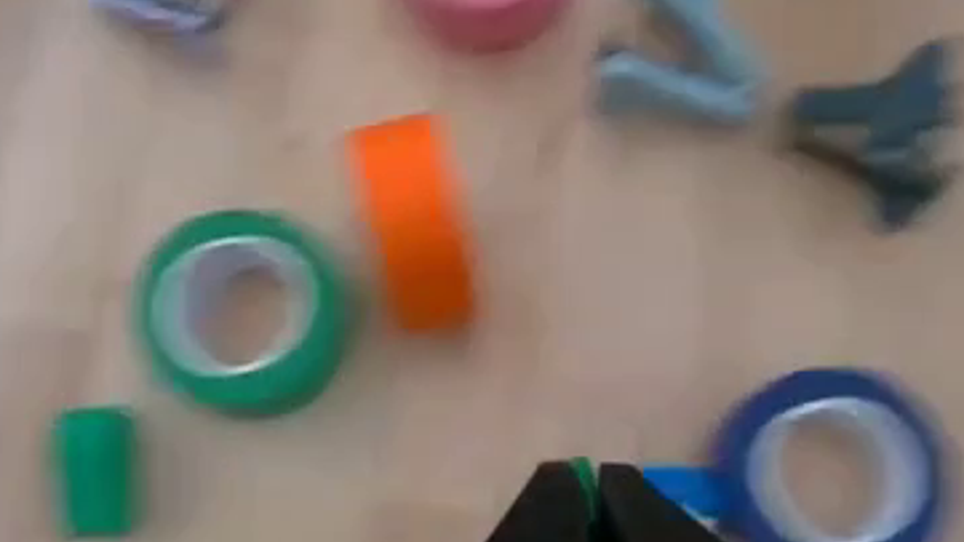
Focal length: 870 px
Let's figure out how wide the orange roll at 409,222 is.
0.026 meters.

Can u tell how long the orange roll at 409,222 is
0.059 meters.

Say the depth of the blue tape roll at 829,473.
0.262 meters.

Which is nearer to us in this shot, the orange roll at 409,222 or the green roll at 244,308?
The orange roll.

